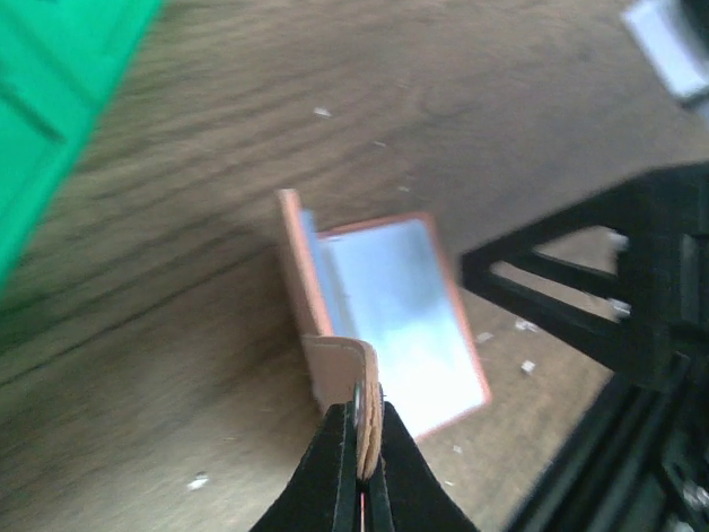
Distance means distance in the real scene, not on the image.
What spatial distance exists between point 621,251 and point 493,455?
13.8cm

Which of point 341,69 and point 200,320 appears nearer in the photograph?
point 200,320

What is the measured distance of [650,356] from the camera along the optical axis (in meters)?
0.130

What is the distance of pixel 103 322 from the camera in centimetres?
15.8

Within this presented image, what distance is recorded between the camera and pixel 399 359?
0.196 metres

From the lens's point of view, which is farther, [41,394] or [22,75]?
[41,394]

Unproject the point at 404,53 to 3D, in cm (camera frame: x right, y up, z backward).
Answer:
(3.0, 12.8, -26.6)

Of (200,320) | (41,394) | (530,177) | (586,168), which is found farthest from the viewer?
(586,168)

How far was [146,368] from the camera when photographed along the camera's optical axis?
0.526 ft

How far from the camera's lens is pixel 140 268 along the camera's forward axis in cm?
16.8

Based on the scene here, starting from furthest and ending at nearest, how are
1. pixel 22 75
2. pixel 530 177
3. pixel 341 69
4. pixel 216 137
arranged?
pixel 530 177, pixel 341 69, pixel 216 137, pixel 22 75

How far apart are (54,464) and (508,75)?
1.096 ft

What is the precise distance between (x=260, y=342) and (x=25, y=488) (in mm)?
87

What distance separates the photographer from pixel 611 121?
367 millimetres

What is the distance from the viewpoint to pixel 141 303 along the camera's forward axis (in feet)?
0.542

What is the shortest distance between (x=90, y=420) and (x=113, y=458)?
0.015 m

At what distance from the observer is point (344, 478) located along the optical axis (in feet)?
0.217

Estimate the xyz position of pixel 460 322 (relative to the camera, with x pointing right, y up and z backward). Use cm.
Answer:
(5.4, -2.9, -22.4)

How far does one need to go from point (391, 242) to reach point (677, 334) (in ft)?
0.401

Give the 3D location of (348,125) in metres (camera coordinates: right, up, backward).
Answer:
(-0.003, 0.073, -0.232)

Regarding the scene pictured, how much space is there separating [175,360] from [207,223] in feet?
0.186

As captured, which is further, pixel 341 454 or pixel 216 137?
pixel 216 137

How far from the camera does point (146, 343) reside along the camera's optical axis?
6.39 inches
